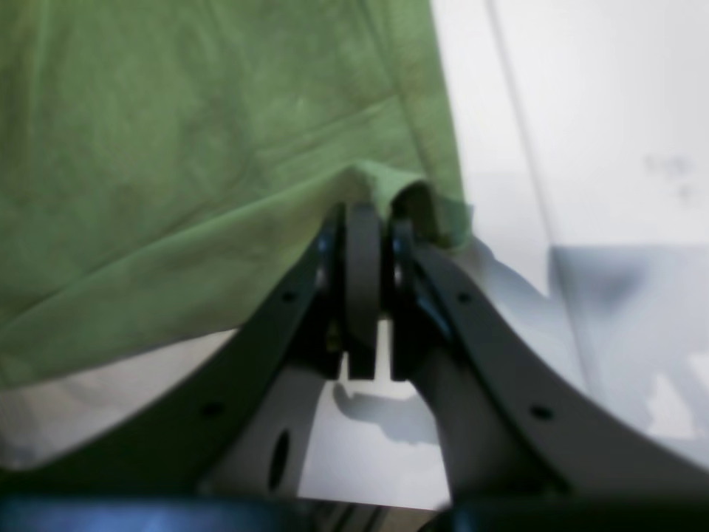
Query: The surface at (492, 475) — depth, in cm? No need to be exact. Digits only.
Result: 6
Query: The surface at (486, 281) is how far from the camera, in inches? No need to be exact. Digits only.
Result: 6
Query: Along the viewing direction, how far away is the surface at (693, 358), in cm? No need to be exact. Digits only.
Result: 12
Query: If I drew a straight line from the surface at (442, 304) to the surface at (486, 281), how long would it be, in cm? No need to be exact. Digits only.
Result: 7
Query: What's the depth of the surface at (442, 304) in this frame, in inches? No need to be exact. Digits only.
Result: 3
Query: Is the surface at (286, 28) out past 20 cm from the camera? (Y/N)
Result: N.
